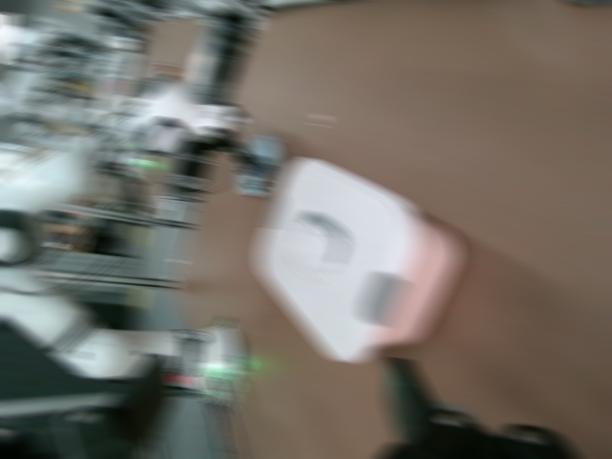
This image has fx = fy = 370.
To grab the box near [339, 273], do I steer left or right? right
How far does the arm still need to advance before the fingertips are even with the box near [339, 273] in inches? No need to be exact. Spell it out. fourteen inches
